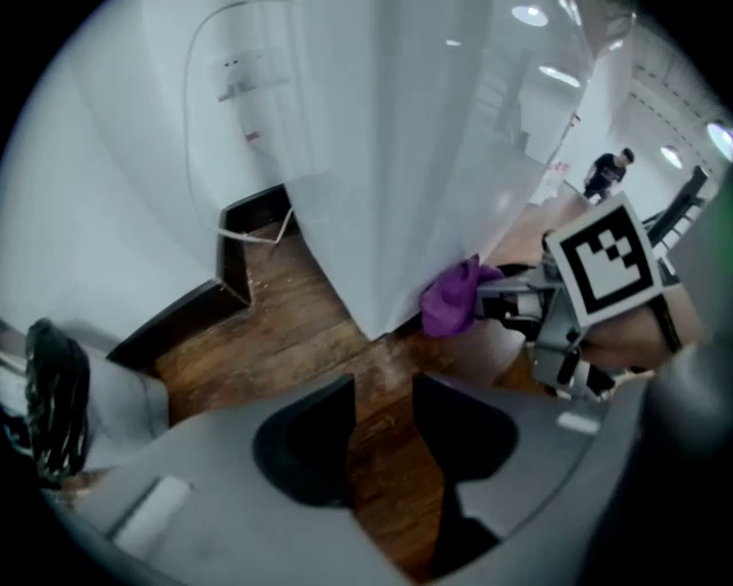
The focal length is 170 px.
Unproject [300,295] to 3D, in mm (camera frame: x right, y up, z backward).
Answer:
(-144, -10, -327)

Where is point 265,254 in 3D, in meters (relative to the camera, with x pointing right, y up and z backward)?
(-0.264, 0.089, -0.377)

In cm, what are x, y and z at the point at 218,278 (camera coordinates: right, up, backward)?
(-25.8, 2.0, -23.0)

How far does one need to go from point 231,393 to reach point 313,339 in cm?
18.8

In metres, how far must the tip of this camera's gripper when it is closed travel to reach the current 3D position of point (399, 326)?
0.197

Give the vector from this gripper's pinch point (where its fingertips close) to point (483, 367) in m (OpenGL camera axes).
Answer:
(0.193, -0.087, -0.157)

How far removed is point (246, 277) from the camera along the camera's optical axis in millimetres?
339

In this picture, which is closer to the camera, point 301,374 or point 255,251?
point 301,374

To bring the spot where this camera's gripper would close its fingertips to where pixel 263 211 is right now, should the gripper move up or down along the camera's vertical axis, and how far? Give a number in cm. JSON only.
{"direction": "up", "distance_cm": 26.4}

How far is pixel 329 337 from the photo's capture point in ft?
0.956

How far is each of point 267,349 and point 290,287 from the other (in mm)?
130

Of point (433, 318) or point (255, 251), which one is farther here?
point (255, 251)

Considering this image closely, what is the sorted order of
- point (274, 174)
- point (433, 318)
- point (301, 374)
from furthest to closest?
1. point (274, 174)
2. point (301, 374)
3. point (433, 318)

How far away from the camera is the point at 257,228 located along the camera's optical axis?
16.25 inches

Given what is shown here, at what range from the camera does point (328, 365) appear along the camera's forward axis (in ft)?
0.882

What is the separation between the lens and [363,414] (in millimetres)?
235

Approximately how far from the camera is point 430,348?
11.21 inches

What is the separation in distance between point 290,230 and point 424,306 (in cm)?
39.9

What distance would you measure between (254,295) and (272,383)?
18.4cm

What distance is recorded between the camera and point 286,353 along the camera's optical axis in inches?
10.82

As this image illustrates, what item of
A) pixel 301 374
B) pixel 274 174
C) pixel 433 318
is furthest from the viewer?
pixel 274 174

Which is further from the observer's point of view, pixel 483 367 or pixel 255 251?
pixel 255 251

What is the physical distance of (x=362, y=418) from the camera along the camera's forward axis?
23.2 centimetres

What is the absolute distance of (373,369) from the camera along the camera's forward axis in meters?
0.269

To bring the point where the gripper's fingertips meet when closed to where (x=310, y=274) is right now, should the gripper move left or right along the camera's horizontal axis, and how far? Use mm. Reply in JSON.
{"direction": "left", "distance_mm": 139}
